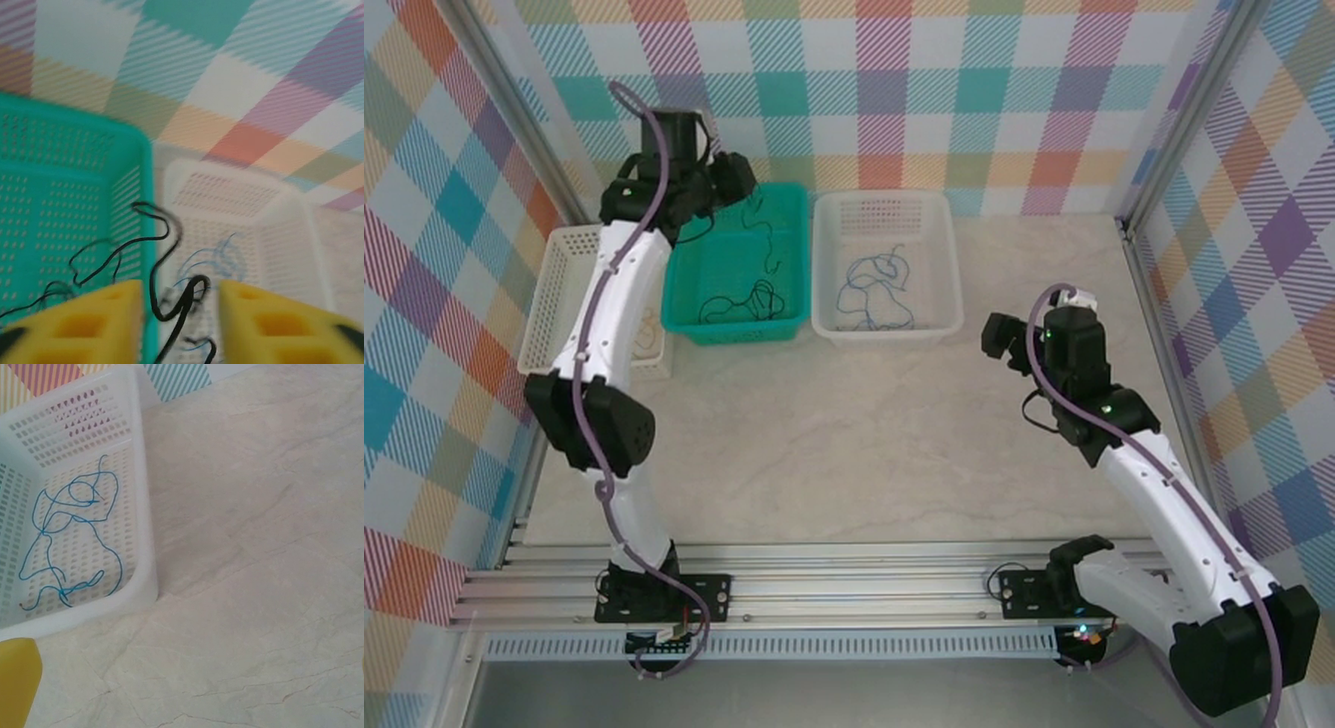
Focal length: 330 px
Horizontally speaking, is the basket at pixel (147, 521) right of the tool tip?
No.

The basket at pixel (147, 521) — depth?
28.2 centimetres.

